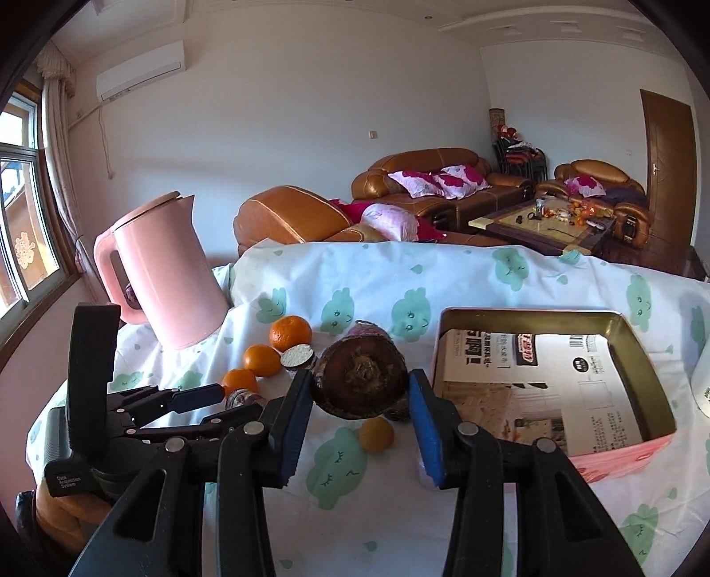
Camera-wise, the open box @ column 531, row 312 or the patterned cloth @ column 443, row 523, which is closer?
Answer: That's the patterned cloth.
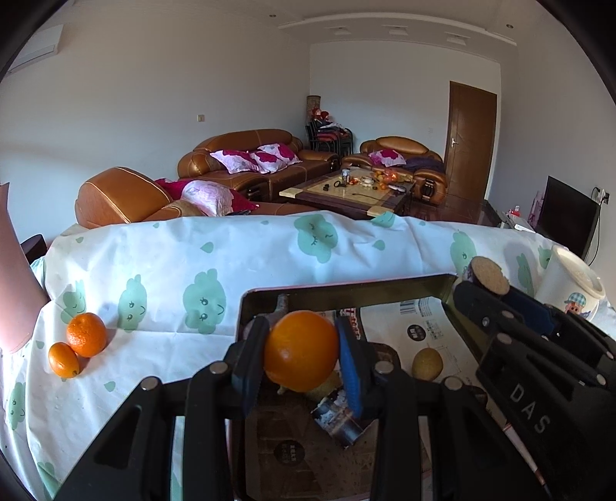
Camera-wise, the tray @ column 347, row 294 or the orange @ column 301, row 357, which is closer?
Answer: That's the orange.
